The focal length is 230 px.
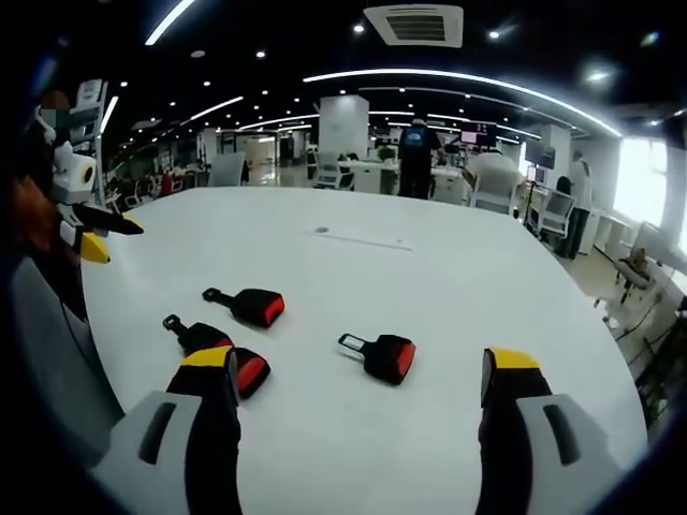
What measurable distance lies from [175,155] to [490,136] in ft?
25.21

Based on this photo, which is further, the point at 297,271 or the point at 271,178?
the point at 271,178

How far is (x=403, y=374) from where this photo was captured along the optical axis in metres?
0.21

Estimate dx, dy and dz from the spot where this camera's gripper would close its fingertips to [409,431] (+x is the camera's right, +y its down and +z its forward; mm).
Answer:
(51, 104, 33)

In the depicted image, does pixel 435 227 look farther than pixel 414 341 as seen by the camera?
Yes

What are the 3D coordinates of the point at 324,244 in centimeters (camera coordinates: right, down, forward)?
(-6.4, -2.5, 57.2)

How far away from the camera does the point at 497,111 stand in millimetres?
4353

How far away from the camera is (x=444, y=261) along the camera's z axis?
0.50 metres

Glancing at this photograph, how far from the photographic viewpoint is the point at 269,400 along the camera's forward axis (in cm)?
18.5

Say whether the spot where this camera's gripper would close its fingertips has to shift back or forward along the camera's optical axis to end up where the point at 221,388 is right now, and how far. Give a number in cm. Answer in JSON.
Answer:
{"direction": "back", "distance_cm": 6.0}

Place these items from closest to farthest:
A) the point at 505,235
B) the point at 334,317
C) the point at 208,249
the point at 334,317
the point at 208,249
the point at 505,235

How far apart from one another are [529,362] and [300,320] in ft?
0.94

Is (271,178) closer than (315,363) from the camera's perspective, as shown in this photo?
No

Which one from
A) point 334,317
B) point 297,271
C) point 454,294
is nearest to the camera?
point 334,317

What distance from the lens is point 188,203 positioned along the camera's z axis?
1056 mm

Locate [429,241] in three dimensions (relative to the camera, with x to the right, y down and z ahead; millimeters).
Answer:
(224, -34, 612)

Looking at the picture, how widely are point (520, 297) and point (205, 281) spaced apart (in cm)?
62.6

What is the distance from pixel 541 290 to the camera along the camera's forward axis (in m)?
0.37

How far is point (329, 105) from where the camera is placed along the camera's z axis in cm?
488.1

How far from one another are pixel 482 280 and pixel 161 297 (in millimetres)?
643

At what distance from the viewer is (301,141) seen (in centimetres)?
577.6

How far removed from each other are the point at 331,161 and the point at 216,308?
3258 millimetres

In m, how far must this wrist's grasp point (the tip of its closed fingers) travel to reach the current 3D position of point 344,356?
0.14

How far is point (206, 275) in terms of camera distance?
40.3cm

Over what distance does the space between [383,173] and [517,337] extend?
3.23 meters

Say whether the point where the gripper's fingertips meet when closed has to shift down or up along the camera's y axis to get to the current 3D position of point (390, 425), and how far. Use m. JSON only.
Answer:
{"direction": "down", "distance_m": 0.100}

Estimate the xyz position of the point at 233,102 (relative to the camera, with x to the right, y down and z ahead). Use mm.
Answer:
(-3318, -4313, 4767)
